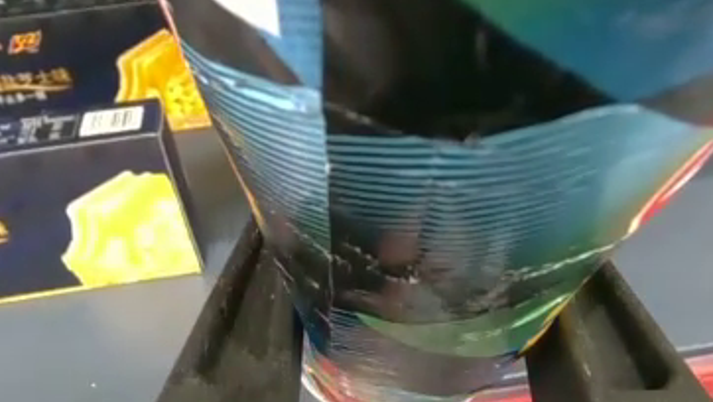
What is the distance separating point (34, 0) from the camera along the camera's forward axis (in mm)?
423

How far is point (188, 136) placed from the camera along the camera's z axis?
478mm

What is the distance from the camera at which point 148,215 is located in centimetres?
34.6

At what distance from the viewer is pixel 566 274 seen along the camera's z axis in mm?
68

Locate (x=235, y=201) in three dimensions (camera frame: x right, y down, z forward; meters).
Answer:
(-0.079, 0.000, 0.428)

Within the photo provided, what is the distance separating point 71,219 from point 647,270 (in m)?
0.318

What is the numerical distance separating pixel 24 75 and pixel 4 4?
0.149 feet

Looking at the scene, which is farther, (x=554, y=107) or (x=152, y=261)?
(x=152, y=261)

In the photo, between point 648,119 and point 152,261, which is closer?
point 648,119

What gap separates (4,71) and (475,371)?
43.2 centimetres

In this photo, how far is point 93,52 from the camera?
1.414 ft

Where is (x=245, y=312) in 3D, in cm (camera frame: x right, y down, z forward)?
(-1.6, 1.6, 9.1)

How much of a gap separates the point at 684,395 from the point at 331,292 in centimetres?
4.4

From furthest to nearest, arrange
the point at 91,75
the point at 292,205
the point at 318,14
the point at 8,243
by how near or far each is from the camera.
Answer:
the point at 91,75 → the point at 8,243 → the point at 292,205 → the point at 318,14

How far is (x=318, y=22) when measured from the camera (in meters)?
0.041

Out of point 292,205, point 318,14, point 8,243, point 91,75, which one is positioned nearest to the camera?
point 318,14

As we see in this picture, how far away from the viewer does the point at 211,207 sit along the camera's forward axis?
1.388 feet

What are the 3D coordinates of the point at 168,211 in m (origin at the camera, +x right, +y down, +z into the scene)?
(-0.099, 0.006, 0.346)

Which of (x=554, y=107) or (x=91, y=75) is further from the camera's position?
(x=91, y=75)

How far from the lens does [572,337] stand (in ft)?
0.283

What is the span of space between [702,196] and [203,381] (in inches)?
16.47

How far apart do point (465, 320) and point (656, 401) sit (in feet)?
0.083

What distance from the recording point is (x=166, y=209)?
344 millimetres
